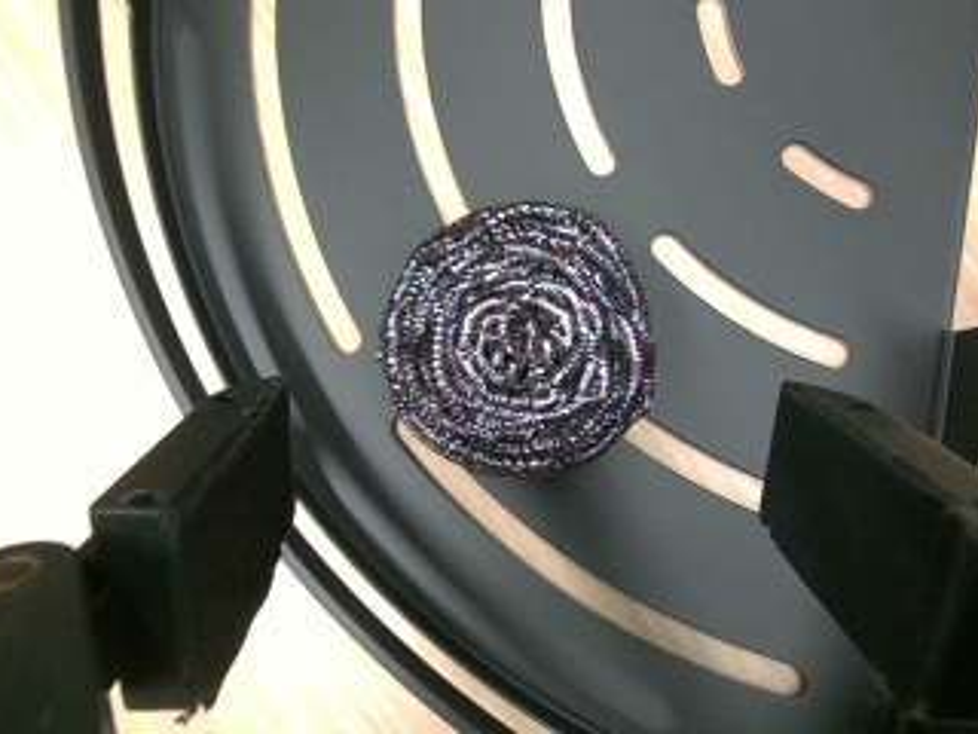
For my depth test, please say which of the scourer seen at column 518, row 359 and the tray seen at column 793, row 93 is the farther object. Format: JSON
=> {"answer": "tray"}
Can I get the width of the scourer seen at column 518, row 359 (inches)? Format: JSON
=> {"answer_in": 2.2}
